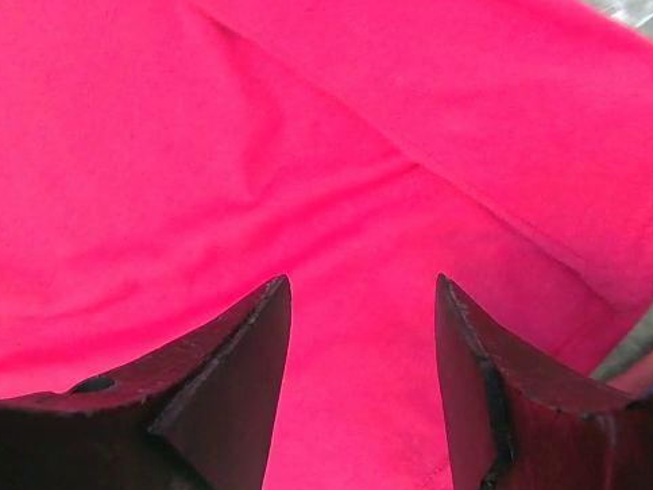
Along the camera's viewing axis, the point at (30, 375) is 246 millimetres out.
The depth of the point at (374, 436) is 237 millimetres.
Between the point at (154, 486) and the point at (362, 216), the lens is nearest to the point at (154, 486).
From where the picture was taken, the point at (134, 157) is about 215 millimetres away.
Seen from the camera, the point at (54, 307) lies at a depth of 235 millimetres.
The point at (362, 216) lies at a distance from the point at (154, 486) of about 148 millimetres.
